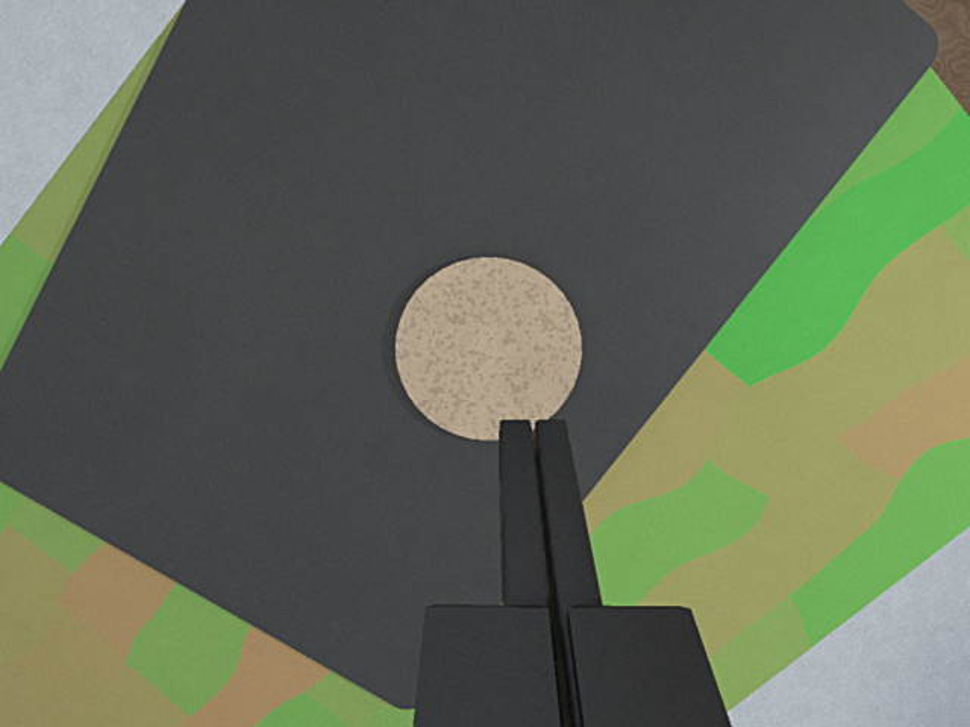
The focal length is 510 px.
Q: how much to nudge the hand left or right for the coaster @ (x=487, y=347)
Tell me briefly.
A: About 1.0 cm left, I think.
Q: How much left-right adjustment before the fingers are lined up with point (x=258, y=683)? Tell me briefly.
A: About 15.9 cm left.
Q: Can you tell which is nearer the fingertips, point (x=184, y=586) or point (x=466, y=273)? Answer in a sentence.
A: Point (x=466, y=273) is nearest.
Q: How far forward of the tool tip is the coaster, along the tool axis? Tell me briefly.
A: 15.4 cm forward.
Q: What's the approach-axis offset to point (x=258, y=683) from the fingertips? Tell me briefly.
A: About 7.7 cm along the axis.
